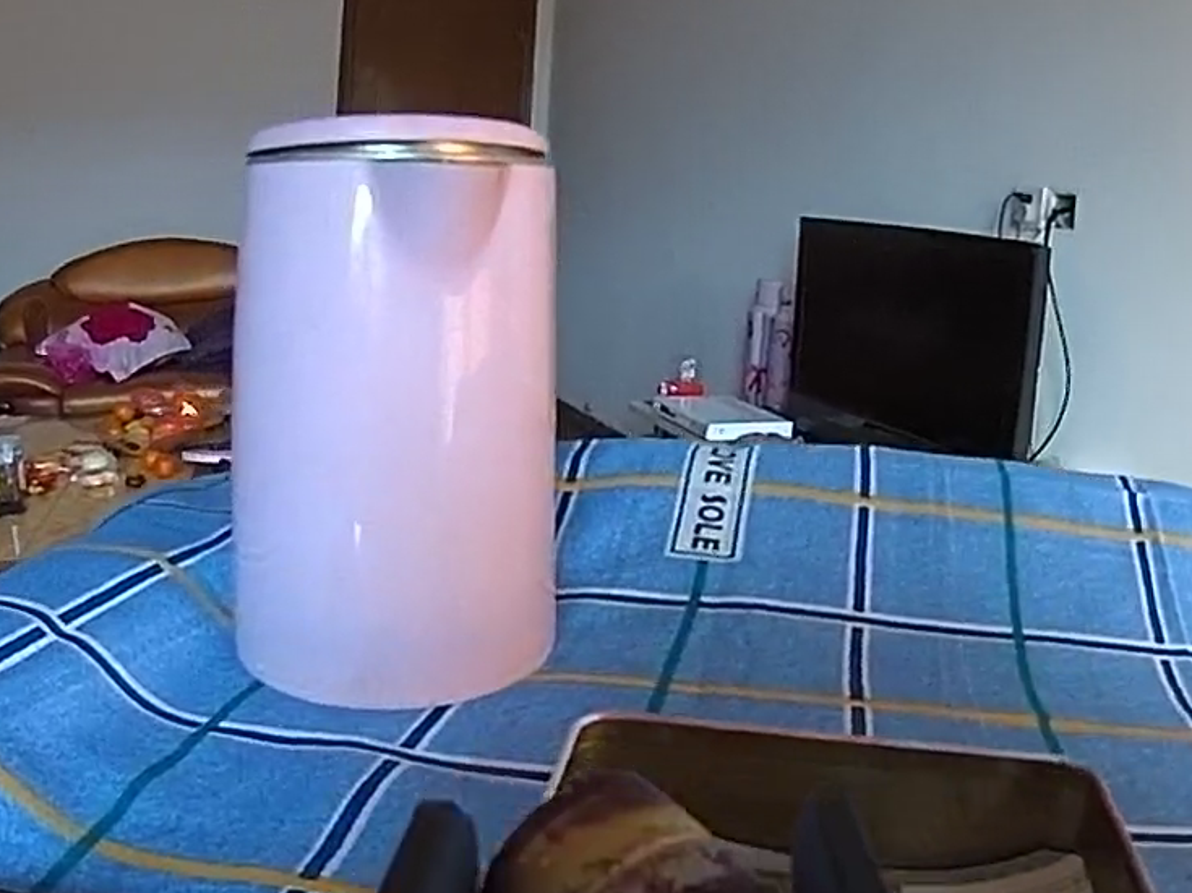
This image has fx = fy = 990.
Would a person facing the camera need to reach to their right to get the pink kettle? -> yes
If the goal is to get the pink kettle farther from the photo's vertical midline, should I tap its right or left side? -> right
